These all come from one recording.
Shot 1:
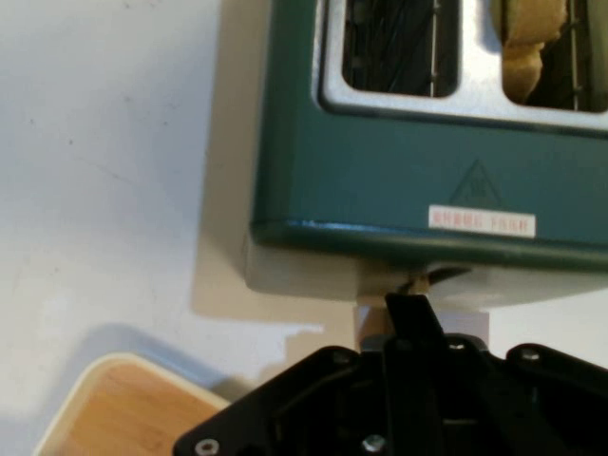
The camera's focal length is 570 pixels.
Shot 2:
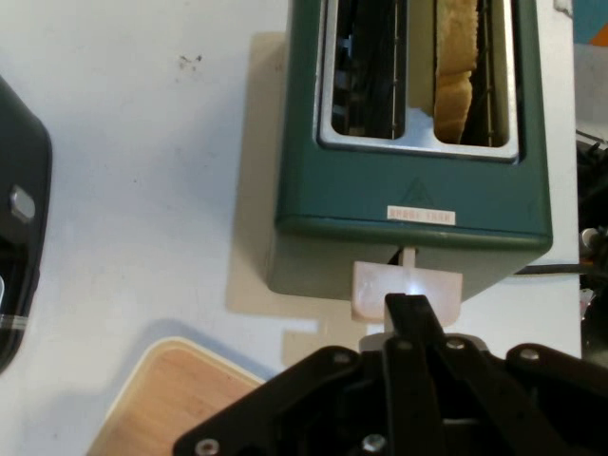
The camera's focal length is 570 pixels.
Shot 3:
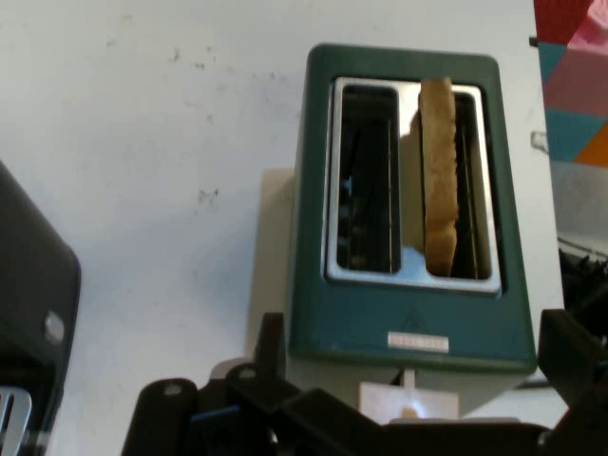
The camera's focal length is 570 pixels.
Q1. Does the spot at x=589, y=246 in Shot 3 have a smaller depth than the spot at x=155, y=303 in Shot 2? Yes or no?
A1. no

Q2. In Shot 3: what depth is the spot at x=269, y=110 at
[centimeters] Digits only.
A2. 54

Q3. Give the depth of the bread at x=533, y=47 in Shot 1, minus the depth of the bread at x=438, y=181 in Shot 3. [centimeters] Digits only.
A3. -11

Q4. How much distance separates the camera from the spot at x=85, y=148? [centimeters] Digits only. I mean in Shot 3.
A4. 51

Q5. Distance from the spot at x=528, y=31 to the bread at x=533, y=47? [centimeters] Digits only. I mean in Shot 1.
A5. 1

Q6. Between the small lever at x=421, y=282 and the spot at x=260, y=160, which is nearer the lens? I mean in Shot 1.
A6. spot at x=260, y=160

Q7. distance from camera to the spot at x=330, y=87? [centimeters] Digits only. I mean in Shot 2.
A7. 27

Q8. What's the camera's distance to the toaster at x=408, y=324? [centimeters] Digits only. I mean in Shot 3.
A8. 29

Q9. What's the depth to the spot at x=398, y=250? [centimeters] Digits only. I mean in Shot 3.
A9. 31

